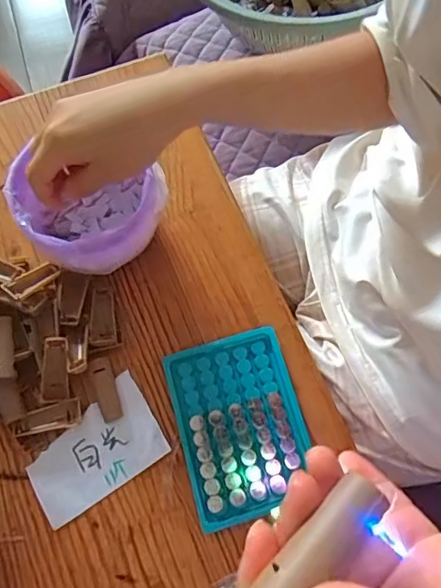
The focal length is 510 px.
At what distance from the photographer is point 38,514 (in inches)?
15.83

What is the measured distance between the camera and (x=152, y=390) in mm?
428

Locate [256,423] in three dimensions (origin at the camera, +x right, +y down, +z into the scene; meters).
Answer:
(0.029, 0.099, 0.417)

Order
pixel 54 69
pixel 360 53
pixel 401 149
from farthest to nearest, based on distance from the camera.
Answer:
pixel 54 69 > pixel 401 149 > pixel 360 53

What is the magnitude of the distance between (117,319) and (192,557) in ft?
0.607

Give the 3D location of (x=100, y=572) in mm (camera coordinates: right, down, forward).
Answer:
(-85, 195, 395)

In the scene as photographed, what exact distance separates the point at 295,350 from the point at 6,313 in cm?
23.9

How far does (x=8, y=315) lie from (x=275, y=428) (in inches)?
9.16

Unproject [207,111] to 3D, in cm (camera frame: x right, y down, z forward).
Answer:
(-0.8, -12.0, 32.5)

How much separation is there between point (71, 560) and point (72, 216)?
25.7cm

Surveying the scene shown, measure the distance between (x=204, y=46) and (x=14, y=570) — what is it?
1.955 ft

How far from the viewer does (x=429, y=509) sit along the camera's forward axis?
0.517 m

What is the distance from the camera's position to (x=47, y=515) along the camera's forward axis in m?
0.400

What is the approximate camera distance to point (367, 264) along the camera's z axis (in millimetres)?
431

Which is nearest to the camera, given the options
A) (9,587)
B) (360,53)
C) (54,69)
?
(360,53)

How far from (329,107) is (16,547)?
38.5 cm

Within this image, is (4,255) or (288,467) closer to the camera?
(288,467)

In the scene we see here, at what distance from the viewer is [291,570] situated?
167 millimetres

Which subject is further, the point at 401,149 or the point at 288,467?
the point at 401,149

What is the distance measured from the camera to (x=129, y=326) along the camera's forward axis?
0.439 metres

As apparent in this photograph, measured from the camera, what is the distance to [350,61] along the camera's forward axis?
0.339 metres

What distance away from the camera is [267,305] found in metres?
0.450

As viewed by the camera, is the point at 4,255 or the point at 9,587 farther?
the point at 4,255
